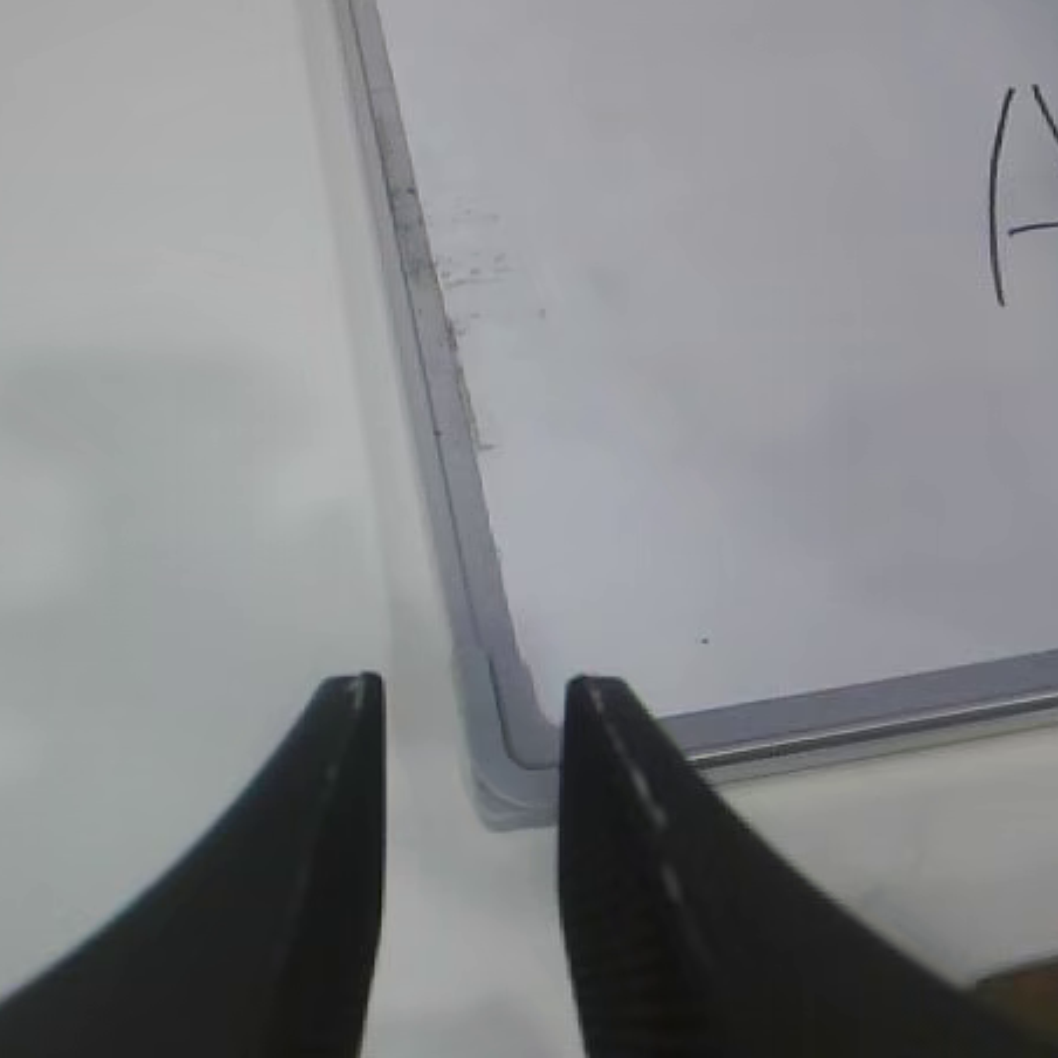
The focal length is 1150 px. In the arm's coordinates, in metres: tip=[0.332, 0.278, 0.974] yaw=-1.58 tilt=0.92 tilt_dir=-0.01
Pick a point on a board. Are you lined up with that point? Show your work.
Board: pixel (757, 403)
Where the gripper would land if it went straight down: (463, 992)
Error right in the picture ≈ 0.091 m
Error up in the picture ≈ 0.169 m
Picture right, in the arm's axes = (cos(yaw), sin(yaw)) = (cos(-1.58), sin(-1.58)) = (-0.009, -1.000)
Picture up, in the arm's axes = (-sin(yaw), cos(yaw)) = (1.000, -0.009)
Move = error right · picture right + error up · picture up = 0.091 · (-0.009, -1.000) + 0.169 · (1.000, -0.009) = (0.168, -0.093) m
Target = tip + move = (0.332, 0.278) + (0.168, -0.093) = (0.500, 0.185) m
Length of the move = √(0.168² + (-0.093)²) = 0.192 m
Lined up (within 0.02 m)? 0.192 ≥ 0.02, so no
